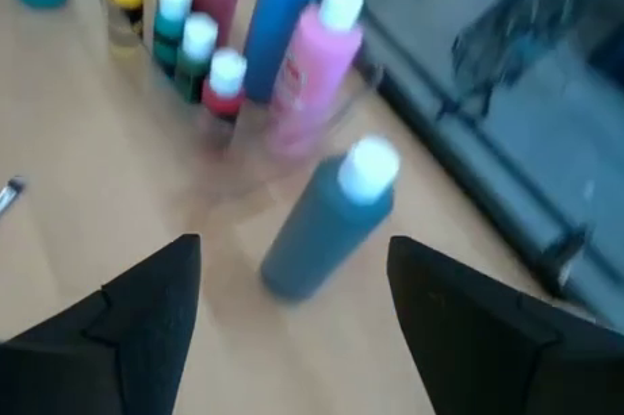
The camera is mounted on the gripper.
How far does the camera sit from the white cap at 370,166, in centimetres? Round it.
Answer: 23 centimetres.
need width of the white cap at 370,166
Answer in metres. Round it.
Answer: 0.04 metres.
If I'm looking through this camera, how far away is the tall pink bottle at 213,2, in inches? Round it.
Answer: 17 inches.
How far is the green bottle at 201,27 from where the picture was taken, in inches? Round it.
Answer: 14 inches.
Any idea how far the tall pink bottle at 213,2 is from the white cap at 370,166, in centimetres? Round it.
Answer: 27 centimetres.
